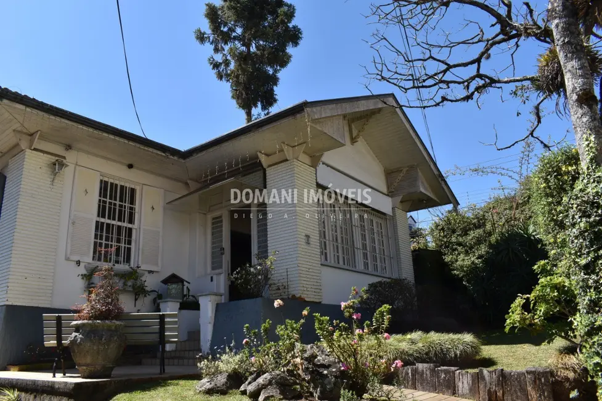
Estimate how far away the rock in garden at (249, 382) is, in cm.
513.3
